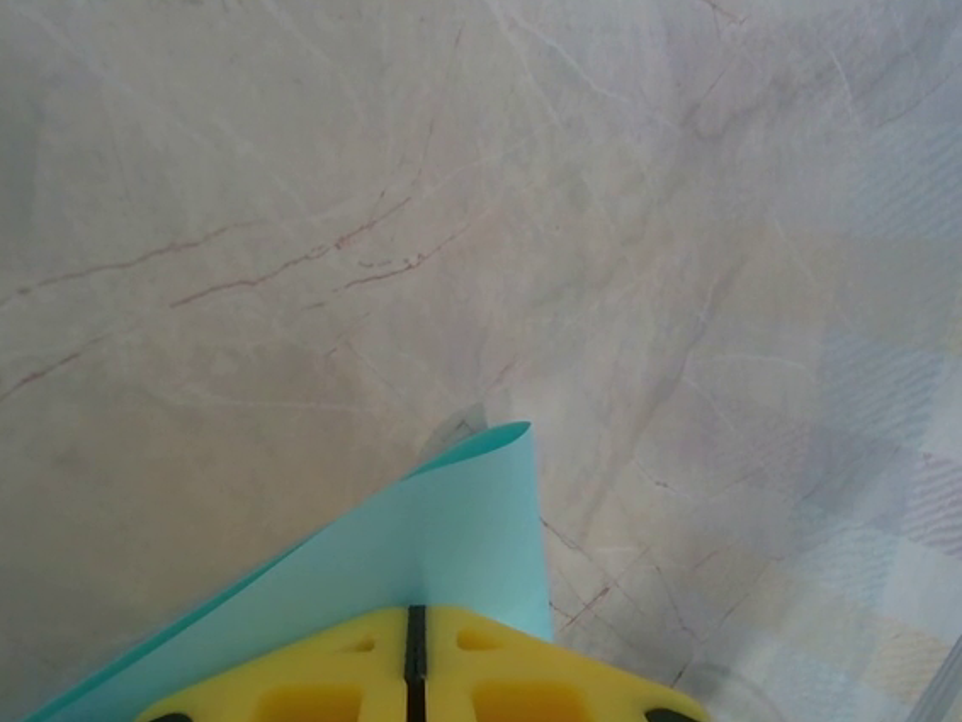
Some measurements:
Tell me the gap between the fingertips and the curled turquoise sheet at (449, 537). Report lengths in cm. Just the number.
1.6
